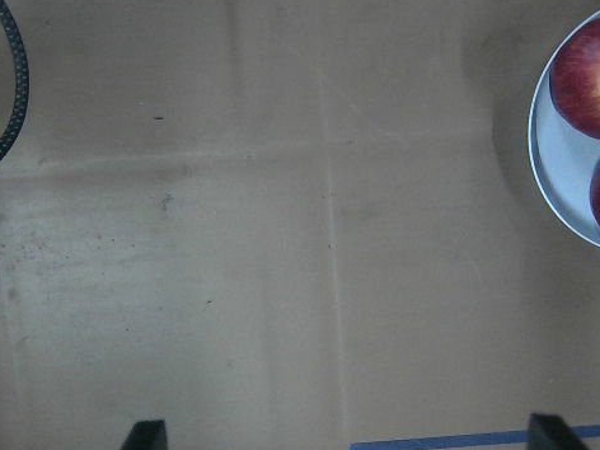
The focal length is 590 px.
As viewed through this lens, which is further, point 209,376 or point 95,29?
point 209,376

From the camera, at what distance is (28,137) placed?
1.394ft

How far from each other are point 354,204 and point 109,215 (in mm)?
179

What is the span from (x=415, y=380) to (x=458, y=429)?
0.053 metres

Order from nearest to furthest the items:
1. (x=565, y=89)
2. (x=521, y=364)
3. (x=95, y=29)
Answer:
1. (x=565, y=89)
2. (x=95, y=29)
3. (x=521, y=364)

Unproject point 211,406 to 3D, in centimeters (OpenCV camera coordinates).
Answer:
(-6.8, 14.0, 45.8)

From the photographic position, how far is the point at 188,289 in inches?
17.46

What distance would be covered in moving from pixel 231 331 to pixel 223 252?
0.061 metres

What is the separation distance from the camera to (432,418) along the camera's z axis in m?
0.460

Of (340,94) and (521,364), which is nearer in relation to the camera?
(340,94)

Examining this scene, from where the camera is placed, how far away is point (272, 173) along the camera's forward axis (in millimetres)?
430

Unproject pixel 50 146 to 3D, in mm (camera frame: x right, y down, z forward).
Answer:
(-180, -56, 426)

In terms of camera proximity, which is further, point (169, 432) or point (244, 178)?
point (169, 432)

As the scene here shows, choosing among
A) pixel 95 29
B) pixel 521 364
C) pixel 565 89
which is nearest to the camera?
pixel 565 89

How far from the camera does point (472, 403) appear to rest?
18.03 inches

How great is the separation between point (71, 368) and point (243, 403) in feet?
0.439

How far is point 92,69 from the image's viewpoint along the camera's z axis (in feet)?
1.371

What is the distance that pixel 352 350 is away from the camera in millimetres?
451

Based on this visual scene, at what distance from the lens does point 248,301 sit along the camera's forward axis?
0.445 metres

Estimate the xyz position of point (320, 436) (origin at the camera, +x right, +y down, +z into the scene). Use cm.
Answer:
(1.6, 16.5, 46.2)

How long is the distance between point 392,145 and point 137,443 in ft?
1.081

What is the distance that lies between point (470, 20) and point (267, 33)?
14.3cm

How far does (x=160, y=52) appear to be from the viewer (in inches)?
16.38
